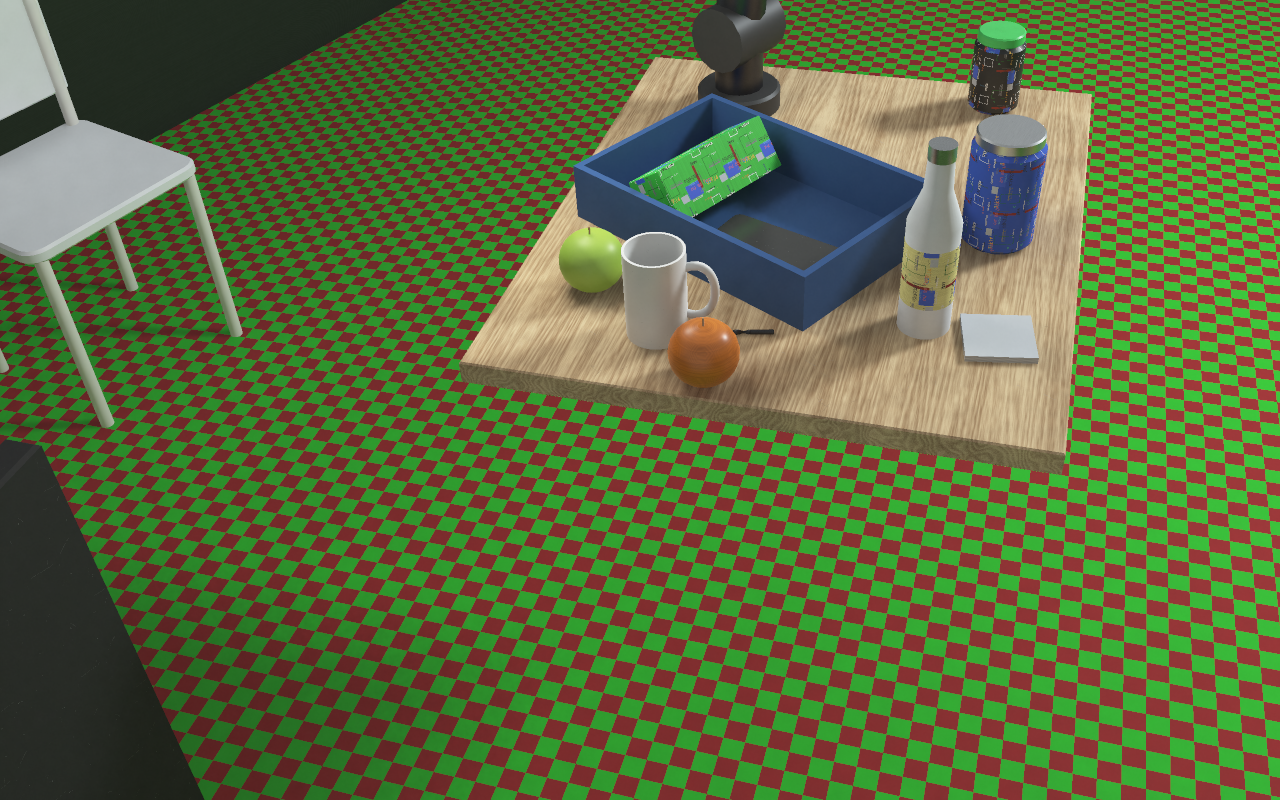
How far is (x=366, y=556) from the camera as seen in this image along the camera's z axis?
2515 millimetres

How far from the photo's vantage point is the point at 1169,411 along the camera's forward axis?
8.937 feet

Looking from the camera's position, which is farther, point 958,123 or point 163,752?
point 958,123

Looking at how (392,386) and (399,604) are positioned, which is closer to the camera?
(399,604)

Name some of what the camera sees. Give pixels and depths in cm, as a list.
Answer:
- tile (998,338): 144.9 cm
- bottle (931,248): 138.9 cm

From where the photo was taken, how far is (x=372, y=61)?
13.850 ft

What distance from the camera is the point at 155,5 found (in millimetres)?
3741

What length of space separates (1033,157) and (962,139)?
1.037 feet

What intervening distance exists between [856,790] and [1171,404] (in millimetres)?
1196

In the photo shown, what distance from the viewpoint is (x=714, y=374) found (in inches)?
54.36

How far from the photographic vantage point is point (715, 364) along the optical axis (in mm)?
1375

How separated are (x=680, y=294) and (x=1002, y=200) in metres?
0.411

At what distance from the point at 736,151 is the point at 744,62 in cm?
22.6

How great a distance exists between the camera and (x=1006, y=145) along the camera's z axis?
58.86 inches

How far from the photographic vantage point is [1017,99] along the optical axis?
1.855m

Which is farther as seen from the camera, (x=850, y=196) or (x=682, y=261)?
(x=850, y=196)

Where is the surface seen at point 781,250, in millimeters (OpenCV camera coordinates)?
(174, -184, 1599)

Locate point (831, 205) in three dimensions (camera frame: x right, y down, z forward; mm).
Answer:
(249, -253, 1688)
